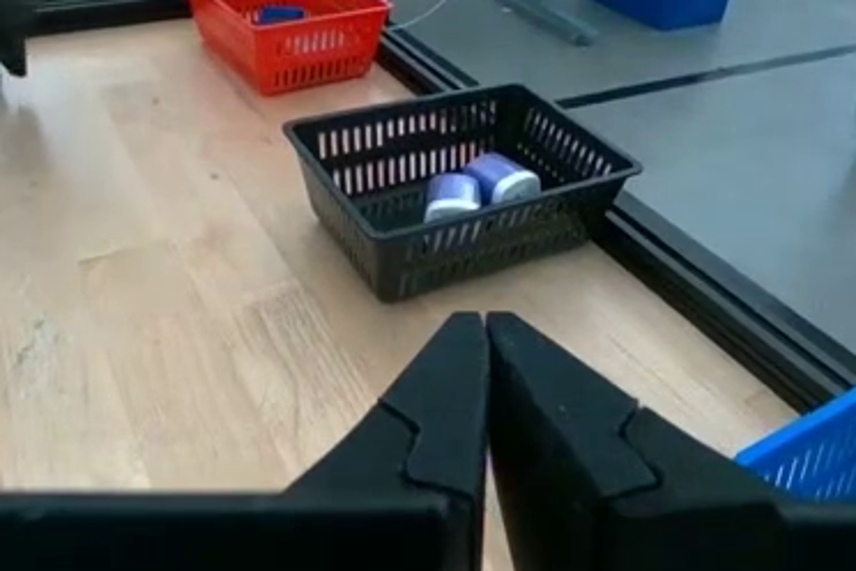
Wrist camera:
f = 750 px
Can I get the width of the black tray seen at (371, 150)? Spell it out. fifteen centimetres
